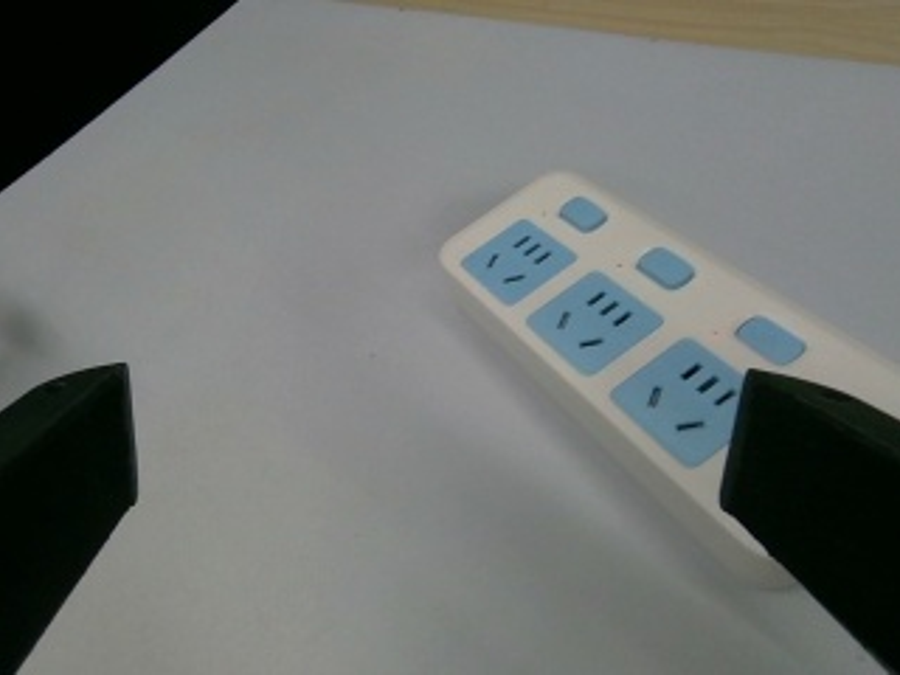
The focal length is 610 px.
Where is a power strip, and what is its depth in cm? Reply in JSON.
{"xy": [631, 322], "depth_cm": 20.9}
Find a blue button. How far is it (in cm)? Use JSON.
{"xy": [766, 336], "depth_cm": 19.0}
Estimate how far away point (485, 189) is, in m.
0.31
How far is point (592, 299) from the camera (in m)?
0.22
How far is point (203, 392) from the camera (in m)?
0.30
